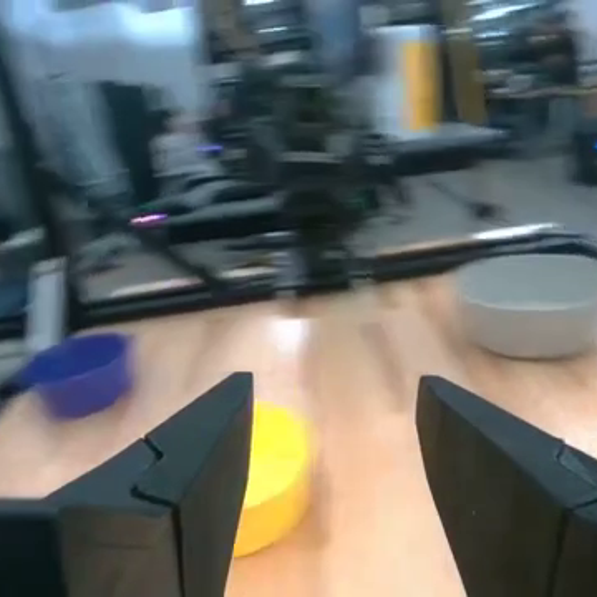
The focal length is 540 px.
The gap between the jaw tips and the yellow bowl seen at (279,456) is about 294 mm.
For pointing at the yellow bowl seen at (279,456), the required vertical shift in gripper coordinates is down.
